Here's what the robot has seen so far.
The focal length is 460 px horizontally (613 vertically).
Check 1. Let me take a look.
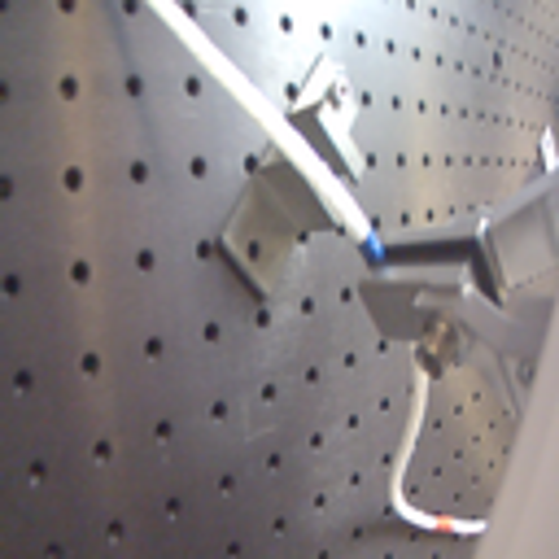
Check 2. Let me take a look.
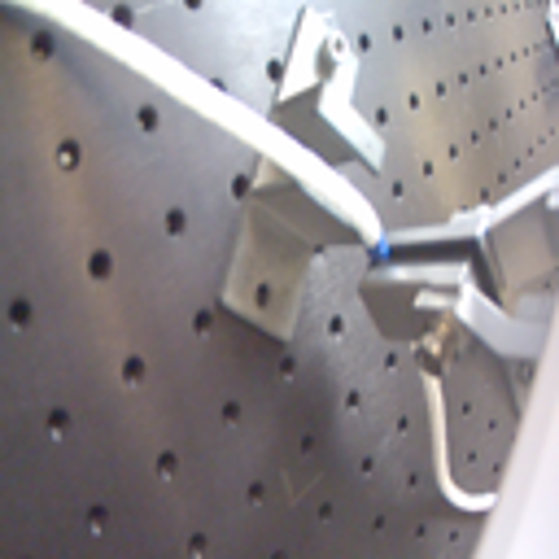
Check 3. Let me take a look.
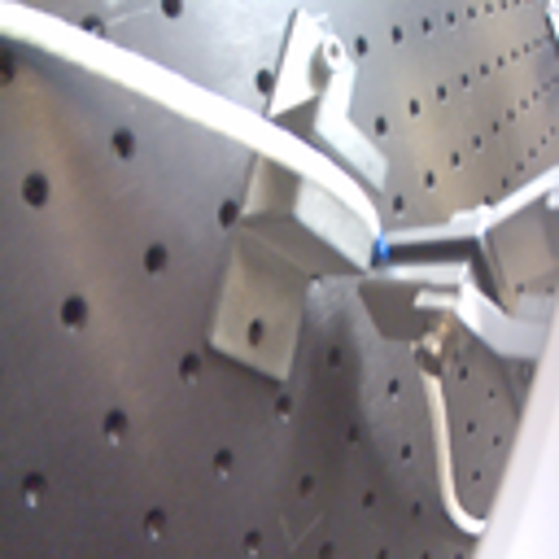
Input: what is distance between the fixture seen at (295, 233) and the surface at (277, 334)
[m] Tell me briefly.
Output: Somewhere around 0.028 meters.
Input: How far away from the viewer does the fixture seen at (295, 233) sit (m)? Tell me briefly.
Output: The camera is 0.123 meters from the fixture seen at (295, 233).
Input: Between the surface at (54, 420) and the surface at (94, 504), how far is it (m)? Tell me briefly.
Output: I'd say 0.020 meters.
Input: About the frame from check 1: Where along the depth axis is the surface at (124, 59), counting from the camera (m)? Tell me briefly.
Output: It's about 0.156 meters away.
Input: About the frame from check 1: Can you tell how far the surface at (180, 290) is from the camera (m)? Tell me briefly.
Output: The surface at (180, 290) sits about 0.173 meters away.
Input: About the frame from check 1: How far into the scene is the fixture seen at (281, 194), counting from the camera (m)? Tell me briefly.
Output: Looks like 0.190 meters.
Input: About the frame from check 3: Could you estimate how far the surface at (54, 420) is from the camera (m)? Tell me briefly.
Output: 0.103 meters or so.
